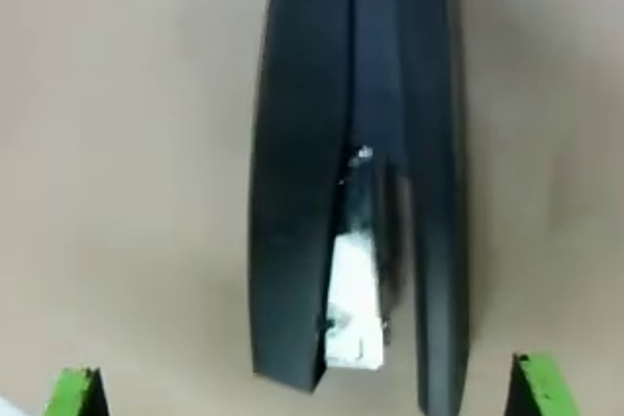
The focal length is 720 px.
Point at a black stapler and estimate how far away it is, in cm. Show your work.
Pixel: (358, 97)
Opposite edges: (252, 159), (464, 159)
Size in pixels = 464 - 252 = 212 px
Actual size: about 4.6 cm
Distance = focal length * actual size / size in pixels = 720 * 4.6 / 212 = 15.6 cm
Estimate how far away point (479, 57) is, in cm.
16.3
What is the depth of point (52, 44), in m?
0.194
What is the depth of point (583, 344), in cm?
18.0
